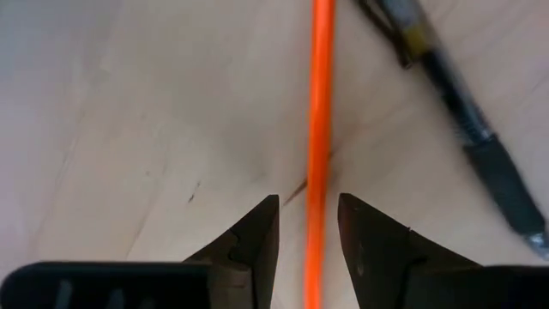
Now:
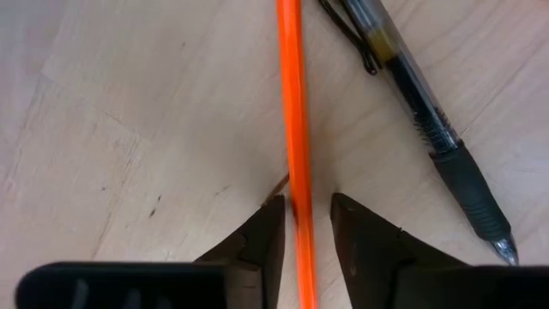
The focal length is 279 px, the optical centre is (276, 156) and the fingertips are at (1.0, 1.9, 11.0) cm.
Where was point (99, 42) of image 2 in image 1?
[149, 44]
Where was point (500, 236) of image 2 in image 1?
[535, 231]
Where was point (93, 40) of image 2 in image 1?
[143, 43]
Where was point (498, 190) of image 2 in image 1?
[536, 184]
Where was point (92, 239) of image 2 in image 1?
[135, 223]
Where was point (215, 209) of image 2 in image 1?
[248, 198]
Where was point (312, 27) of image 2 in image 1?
[348, 23]
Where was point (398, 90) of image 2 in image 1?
[431, 84]
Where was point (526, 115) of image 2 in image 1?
out of view
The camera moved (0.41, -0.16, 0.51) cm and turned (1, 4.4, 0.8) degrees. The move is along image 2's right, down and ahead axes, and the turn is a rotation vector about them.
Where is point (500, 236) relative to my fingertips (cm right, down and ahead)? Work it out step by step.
In image 1: (535, 231)
Lens distortion: small
Corrected for the turn = (535, 231) rotated by (-1, -4.4, -0.8) degrees = (500, 228)
Shift in y = 228 - 236 = -8 px, too small to triangulate
Depth by eye ≈ 10.0 cm
Right of the camera = (x - centre x) * depth / focal length = (500 - 276) * 10.0 / 279 = 8.0 cm
Down from the camera = (y - centre y) * depth / focal length = (236 - 156) * 10.0 / 279 = 2.9 cm
From the fingertips = (right, down, depth) - fingertips = (8.0, 2.9, 10.0) - (1.0, 1.9, 11.0) = (7.0, 1.0, -1.0) cm
Between the fingers? no
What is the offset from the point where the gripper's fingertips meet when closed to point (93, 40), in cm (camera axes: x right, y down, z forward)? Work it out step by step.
In image 1: (143, 43)
Lens distortion: small
Corrected for the turn = (143, 43) rotated by (-1, -4.4, -0.8) degrees = (115, 46)
Shift in x = 115 - 93 = 22 px
Pixels from centre = 115 - 276 = -161 px
Depth = (focal length * move right - pixels from centre * move ahead) / shift = (279 * 0.41 - (-161) * 0.51) / 22 = (114.39 - (-82.11)) / 22 = 196.5 / 22 = 8.9 cm
Right of the camera ≈ -6.0 cm
Down from the camera ≈ -3.8 cm
From the fingertips = (right, down, depth) - fingertips = (-6.0, -3.8, 8.9) - (1.0, 1.9, 11.0) = (-7.0, -5.7, -2.1) cm
Between the fingers? no
